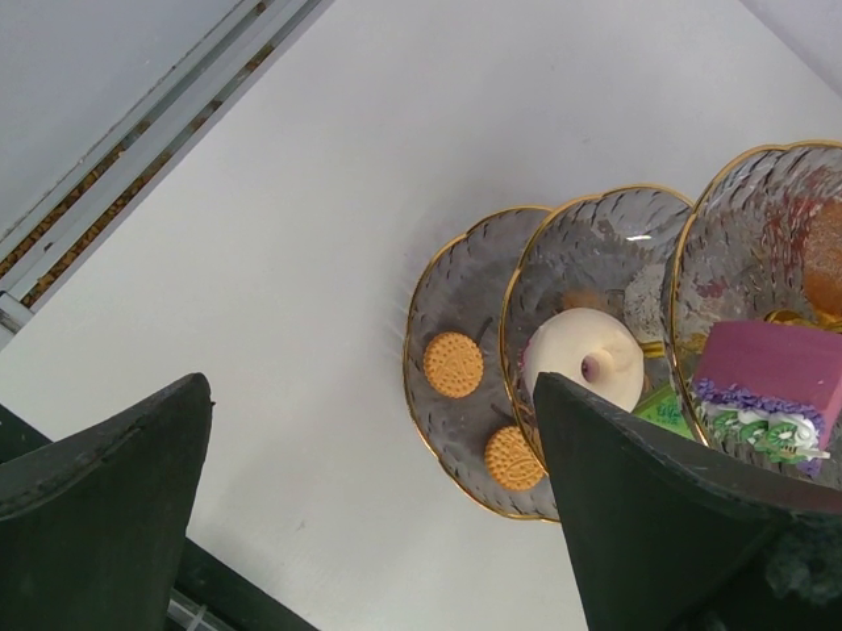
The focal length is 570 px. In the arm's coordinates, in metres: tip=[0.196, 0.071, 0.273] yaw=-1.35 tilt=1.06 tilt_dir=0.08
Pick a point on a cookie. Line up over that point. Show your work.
Cookie: at (451, 355)
Spot straight below the gripper: (290, 400)
Error right in the picture ≈ 0.118 m
Error up in the picture ≈ 0.033 m
Picture right, in the arm's axes = (cos(yaw), sin(yaw)) = (cos(-1.35), sin(-1.35)) = (0.219, -0.976)
Picture up, in the arm's axes = (-sin(yaw), cos(yaw)) = (0.976, 0.219)
Move = error right × picture right + error up × picture up = 0.118 × (0.219, -0.976) + 0.033 × (0.976, 0.219) = (0.058, -0.108) m
New position = tip + move = (0.196, 0.071) + (0.058, -0.108) = (0.254, -0.037) m
Length of the move = √(0.058² + (-0.108)²) = 0.123 m
Lined up before moving (within 0.02 m)? 0.123 ≥ 0.02, so no
